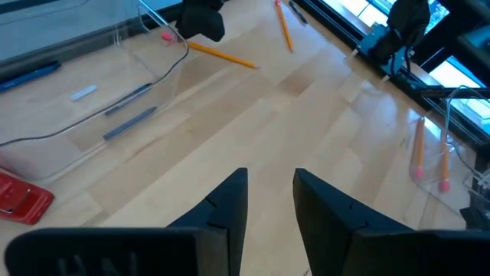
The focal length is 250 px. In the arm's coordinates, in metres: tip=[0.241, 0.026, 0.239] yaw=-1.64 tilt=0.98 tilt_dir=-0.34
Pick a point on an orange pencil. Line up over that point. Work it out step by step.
Orange pencil: pixel (196, 46)
Spot straight below the gripper: (182, 258)
Error right in the image ~ -0.029 m, ignoring height (the point only appears right of the landing spot because of the viewpoint)
Error up in the image ~ 0.378 m
Image right, in the arm's axes = (cos(yaw), sin(yaw)) = (cos(-1.64), sin(-1.64)) = (-0.069, -0.998)
Image up, in the arm's axes = (-sin(yaw), cos(yaw)) = (0.998, -0.069)
Move = error right * image right + error up * image up = -0.029 * (-0.069, -0.998) + 0.378 * (0.998, -0.069) = (0.379, 0.003) m
New position = tip + move = (0.241, 0.026) + (0.379, 0.003) = (0.620, 0.029) m
Length of the move = sqrt(0.379**2 + 0.003**2) = 0.379 m
Lined up already (within 0.02 m)? 0.379 >= 0.02, so no
